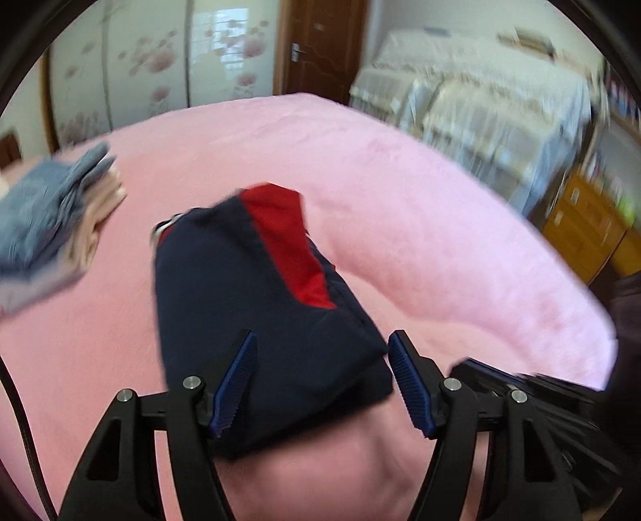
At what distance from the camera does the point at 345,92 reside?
7.719ft

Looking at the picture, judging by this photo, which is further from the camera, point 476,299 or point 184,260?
point 476,299

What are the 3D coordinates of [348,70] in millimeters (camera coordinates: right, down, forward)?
(335, -2326, 2129)

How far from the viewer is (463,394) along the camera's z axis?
0.064m

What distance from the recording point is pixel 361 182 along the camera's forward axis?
391mm

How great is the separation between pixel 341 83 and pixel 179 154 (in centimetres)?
267.1

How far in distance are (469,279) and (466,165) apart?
0.977 metres

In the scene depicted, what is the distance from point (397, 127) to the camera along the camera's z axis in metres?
1.206

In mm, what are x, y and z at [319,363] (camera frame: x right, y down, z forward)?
(0, 44, 116)

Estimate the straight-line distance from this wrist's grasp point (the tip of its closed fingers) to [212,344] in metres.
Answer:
0.063

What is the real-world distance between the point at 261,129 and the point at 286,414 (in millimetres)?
696

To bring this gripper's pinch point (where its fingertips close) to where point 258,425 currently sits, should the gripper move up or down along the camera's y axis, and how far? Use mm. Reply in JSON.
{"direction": "down", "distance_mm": 42}

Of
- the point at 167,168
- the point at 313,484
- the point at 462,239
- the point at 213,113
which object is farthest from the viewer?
the point at 213,113

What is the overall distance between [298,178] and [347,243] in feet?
0.551

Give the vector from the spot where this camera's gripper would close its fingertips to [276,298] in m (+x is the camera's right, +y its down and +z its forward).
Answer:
(-0.026, -0.019, 0.018)

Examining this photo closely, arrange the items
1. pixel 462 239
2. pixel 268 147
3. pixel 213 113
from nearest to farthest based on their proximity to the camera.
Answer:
pixel 462 239
pixel 268 147
pixel 213 113

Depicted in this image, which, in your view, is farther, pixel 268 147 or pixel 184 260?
pixel 268 147

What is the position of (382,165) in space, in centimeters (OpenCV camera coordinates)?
(12.6, -21.4, 45.2)

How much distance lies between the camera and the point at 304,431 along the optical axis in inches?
5.61

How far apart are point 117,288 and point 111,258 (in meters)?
0.066

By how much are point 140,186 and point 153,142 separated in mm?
358

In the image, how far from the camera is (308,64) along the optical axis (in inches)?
76.74

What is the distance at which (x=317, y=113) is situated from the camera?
77.8 cm

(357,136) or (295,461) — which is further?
(357,136)

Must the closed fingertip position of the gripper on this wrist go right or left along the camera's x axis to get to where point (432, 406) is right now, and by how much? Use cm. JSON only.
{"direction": "right", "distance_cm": 3.6}

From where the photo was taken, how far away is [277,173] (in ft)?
1.297

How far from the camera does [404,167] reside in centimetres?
45.7
